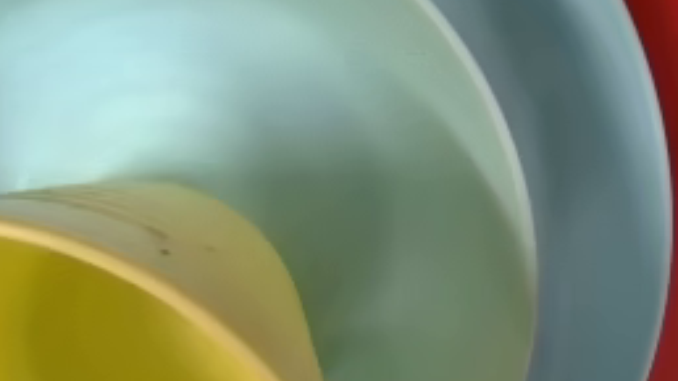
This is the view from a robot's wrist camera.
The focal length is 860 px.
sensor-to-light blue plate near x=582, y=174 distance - 155 millimetres
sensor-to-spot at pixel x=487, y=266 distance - 157 millimetres
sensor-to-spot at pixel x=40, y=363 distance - 156 millimetres
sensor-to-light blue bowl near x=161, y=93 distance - 162 millimetres
